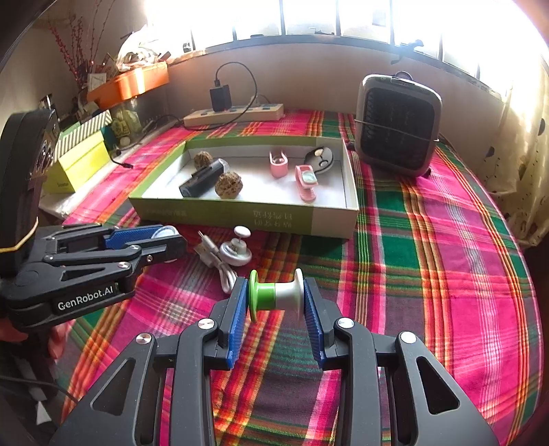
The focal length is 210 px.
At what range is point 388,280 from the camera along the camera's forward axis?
0.496 feet

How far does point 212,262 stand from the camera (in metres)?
0.170

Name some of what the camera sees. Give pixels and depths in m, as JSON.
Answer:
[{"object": "green-and-white spool", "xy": [274, 294], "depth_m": 0.115}, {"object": "plaid cloth", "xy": [428, 257], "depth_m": 0.160}]

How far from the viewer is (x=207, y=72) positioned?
46.9cm

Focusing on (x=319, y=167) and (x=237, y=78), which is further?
(x=237, y=78)

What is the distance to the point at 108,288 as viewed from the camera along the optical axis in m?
0.078

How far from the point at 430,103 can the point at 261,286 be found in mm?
273

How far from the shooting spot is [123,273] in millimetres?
86

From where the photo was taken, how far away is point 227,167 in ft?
0.845

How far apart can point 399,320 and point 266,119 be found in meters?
0.455

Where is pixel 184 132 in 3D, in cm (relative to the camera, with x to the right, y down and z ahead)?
(-22.1, -24.5, 45.4)

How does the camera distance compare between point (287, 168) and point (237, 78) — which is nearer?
point (287, 168)

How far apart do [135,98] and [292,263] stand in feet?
1.969

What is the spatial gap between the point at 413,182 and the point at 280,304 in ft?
0.839

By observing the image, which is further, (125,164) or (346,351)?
(125,164)

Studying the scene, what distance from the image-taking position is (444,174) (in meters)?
0.261

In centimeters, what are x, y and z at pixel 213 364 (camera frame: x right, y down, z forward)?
(-2.1, 4.8, 6.3)

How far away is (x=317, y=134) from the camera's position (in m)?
0.364
